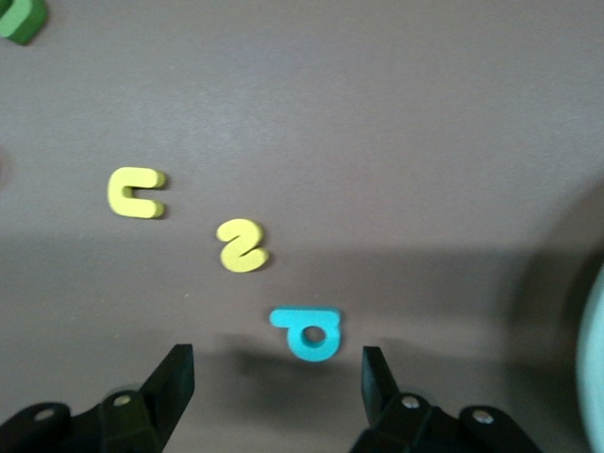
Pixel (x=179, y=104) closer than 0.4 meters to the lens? yes
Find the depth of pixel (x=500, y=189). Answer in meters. 0.162 meters
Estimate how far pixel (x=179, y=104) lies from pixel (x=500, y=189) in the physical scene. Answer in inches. 6.0 inches
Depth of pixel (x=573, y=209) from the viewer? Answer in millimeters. 159 millimeters
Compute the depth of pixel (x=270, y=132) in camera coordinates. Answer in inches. 6.7 inches
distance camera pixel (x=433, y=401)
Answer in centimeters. 17.2 centimeters
